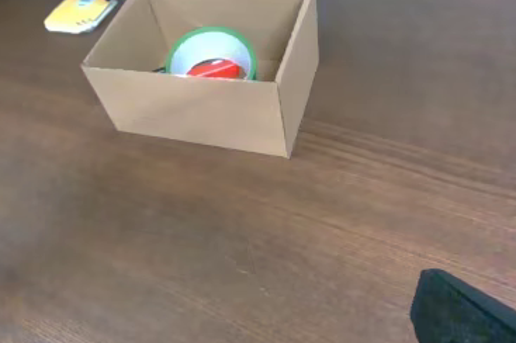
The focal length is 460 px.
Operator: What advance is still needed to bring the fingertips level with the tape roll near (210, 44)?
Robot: 0.39 metres in the pointing direction.
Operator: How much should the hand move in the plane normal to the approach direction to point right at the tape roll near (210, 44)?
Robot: It's 0.01 metres to the right and 0.05 metres down in the gripper's frame.
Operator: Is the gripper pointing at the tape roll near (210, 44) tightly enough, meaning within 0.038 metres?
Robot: no
